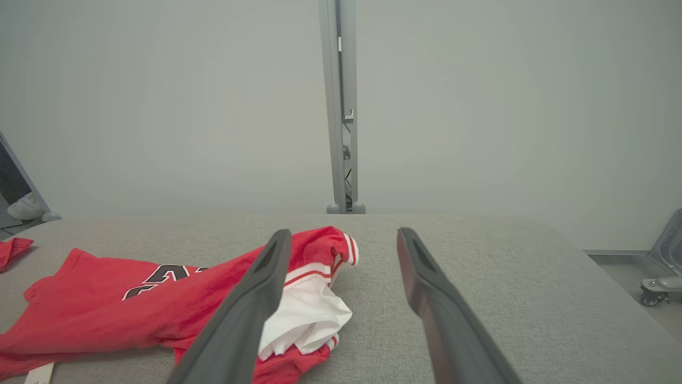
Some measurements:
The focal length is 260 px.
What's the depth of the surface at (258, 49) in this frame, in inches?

23.2 in from the camera.

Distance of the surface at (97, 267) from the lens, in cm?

That's 33.2 cm.

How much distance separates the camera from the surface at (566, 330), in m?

Estimated at 0.260 m.

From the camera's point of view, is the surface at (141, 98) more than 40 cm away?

yep

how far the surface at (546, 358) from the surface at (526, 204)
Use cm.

It's about 61.9 cm.

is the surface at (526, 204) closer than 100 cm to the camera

yep

